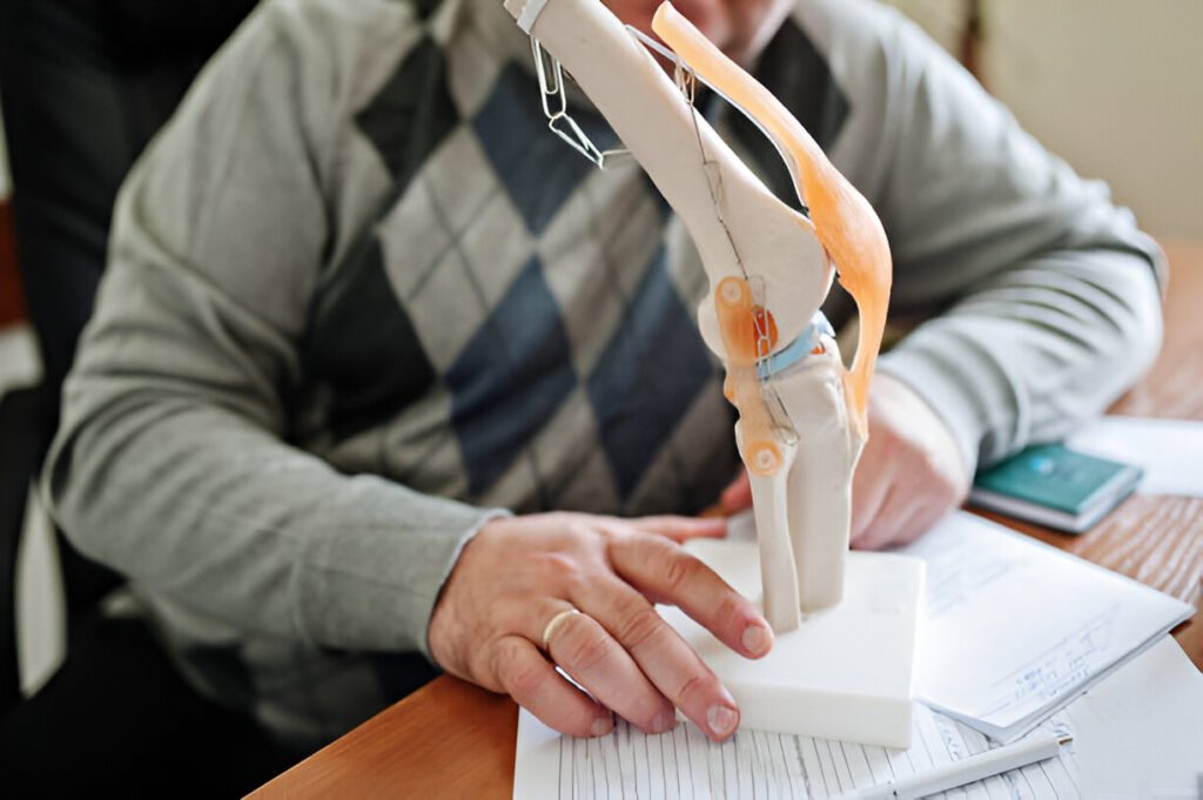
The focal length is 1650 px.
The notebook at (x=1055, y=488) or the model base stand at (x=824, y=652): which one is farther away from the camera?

The notebook is more distant.

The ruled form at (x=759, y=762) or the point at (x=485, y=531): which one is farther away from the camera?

The point at (x=485, y=531) is more distant.

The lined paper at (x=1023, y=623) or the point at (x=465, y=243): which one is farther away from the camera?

The point at (x=465, y=243) is more distant.

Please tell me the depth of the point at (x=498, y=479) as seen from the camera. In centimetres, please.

I'd estimate 102.2 centimetres.

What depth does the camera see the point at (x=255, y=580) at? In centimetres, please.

87.1 centimetres from the camera.

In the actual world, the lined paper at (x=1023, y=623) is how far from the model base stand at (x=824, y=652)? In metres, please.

roughly 0.111 metres

